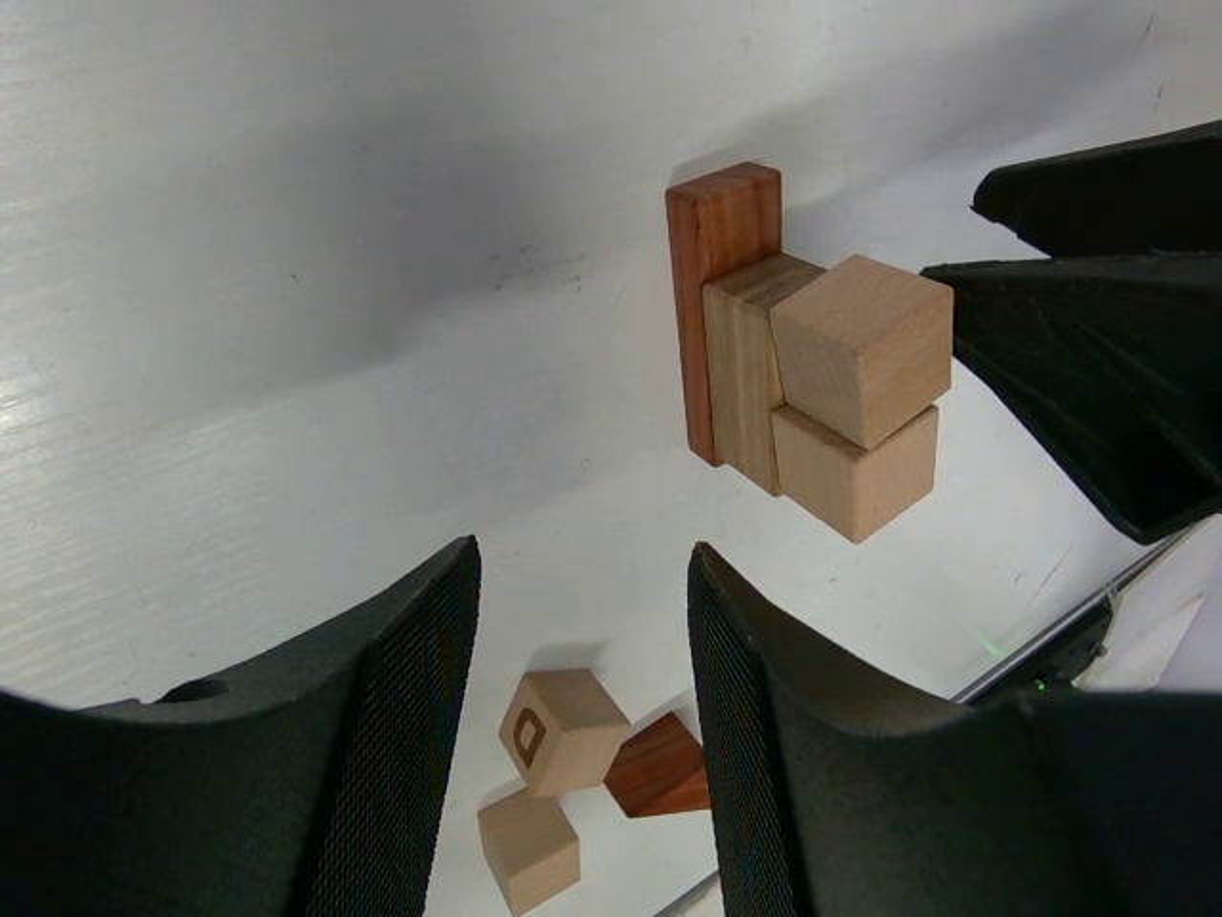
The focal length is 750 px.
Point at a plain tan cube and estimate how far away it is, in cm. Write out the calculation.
Pixel: (867, 333)
Endpoints: (789, 402), (949, 291)
Size in the image = sqrt((949 - 789)**2 + (402 - 291)**2) = 195 px
True size ~ 4.6 cm
Distance = focal length * true size / size in the image = 750 * 4.6 / 195 = 17.7 cm
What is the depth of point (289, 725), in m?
0.062
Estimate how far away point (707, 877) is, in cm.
43.6
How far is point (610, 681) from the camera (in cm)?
29.4
